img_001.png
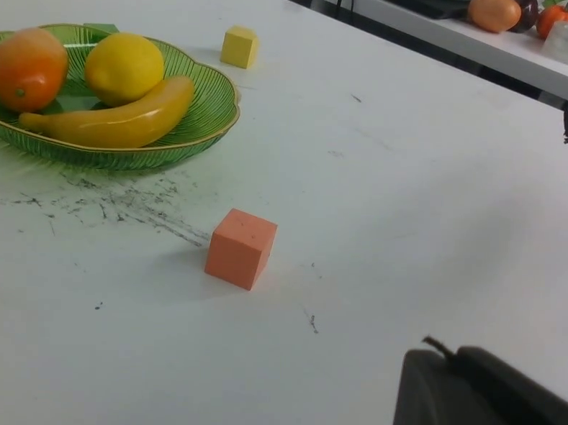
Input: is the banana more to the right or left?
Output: Left.
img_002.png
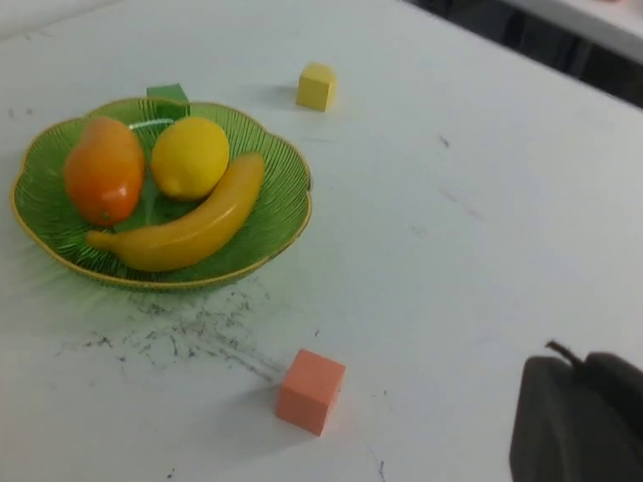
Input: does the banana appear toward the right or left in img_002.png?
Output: Left.
